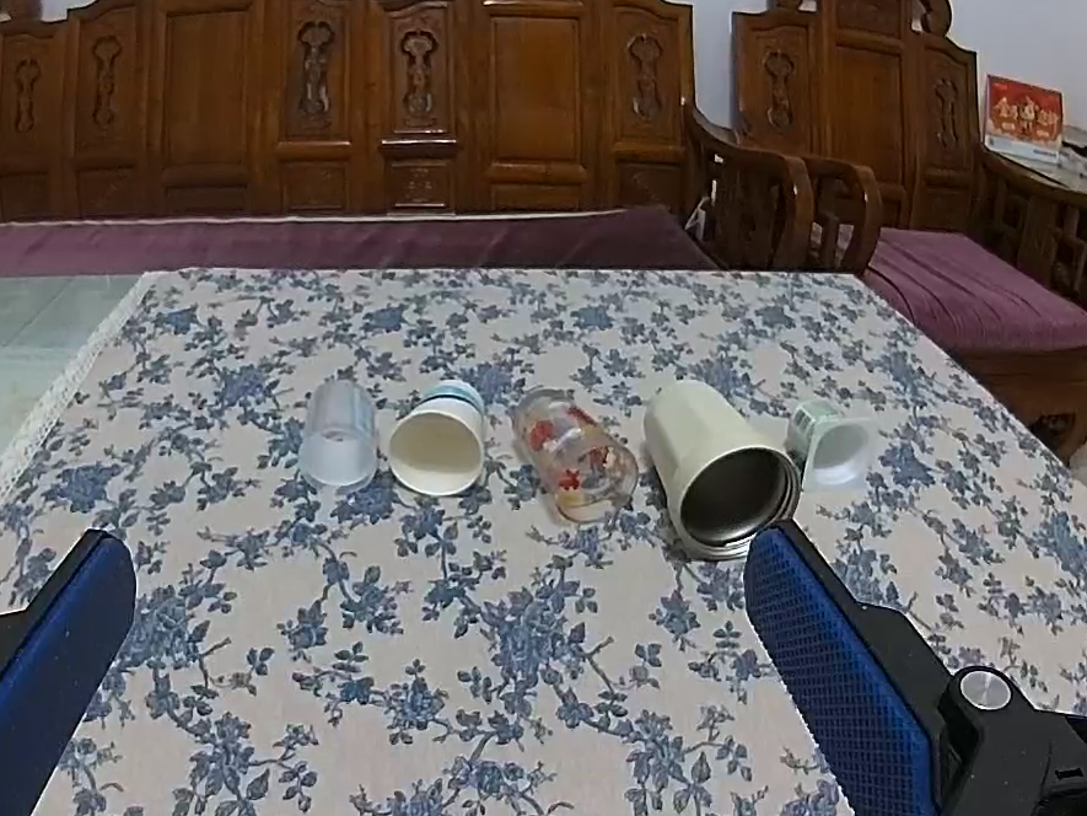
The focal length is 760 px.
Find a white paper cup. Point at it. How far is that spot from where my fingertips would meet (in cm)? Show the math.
Where the fingertips would meet: at (438, 515), depth: about 13.1 cm
White paper cup: at (437, 451), depth: about 54.7 cm
Forward = object depth - fingertip depth = 54.7 - 13.1 = 41.6 cm
Right of the fingertips: about -0.1 cm
Down from the fingertips: about 6.2 cm
Total distance = sqrt(forward^2 + right^2 + down^2) = sqrt(41.6^2 + (-0.1)^2 + 6.2^2) = 42.1 cm
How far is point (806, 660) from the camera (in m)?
0.089
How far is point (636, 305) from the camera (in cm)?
87.5
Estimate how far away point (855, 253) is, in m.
1.057
